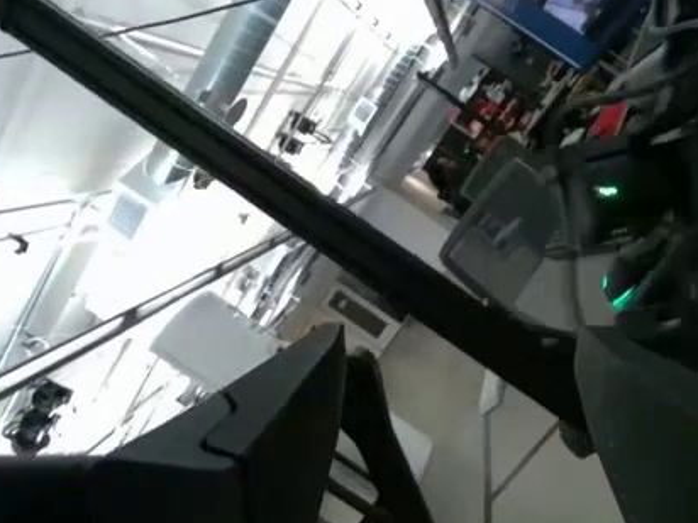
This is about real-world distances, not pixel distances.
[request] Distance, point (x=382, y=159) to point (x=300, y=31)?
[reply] roughly 1.17 meters
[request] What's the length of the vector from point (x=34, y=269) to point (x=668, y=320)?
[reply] roughly 4.00 meters
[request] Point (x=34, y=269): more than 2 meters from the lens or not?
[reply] yes
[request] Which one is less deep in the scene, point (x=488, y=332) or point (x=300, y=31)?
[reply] point (x=488, y=332)
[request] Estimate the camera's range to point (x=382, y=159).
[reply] roughly 4.52 meters
